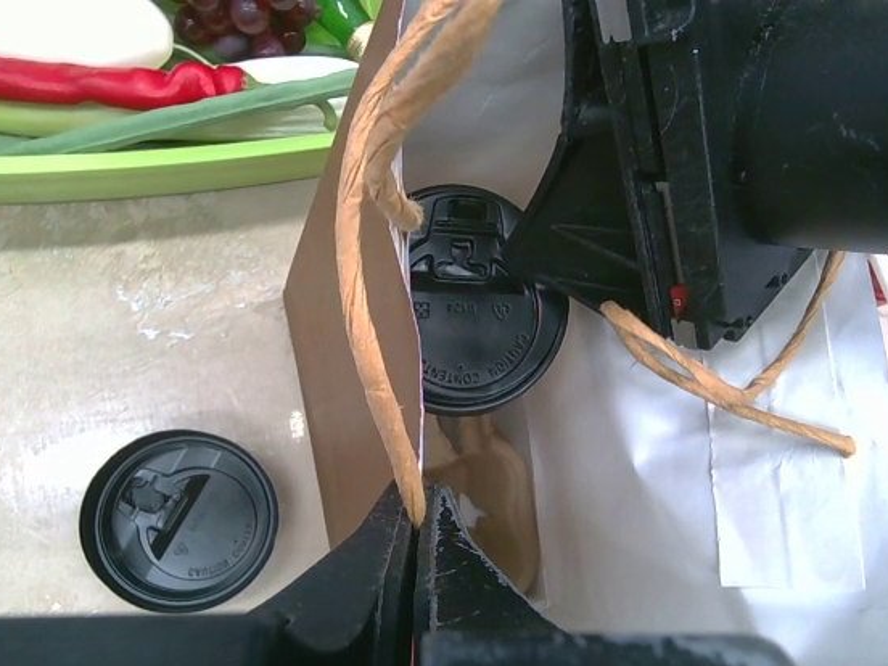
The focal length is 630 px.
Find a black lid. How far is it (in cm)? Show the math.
Position in the image: (179, 510)
Edges: (81, 522), (277, 522)
Apparent span = 277 − 81 = 196 px
True span ≈ 9.5 cm
Distance = focal length × true span ÷ apparent span = 630 × 9.5 ÷ 196 = 30.5 cm
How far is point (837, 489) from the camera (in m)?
0.185
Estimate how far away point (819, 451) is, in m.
0.186
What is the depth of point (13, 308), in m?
0.348
